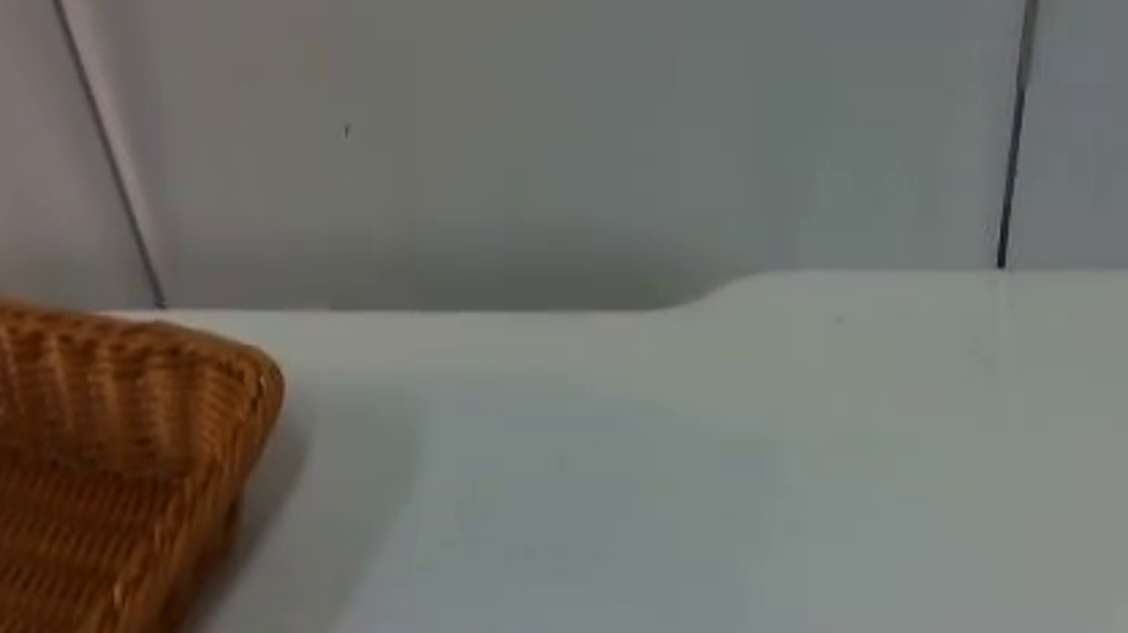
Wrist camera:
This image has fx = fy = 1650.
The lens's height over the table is 48cm.
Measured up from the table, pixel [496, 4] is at 14cm.
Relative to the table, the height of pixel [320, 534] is 0cm.
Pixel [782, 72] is 10cm above the table.
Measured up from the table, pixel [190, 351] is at 6cm.
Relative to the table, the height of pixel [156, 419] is 3cm.
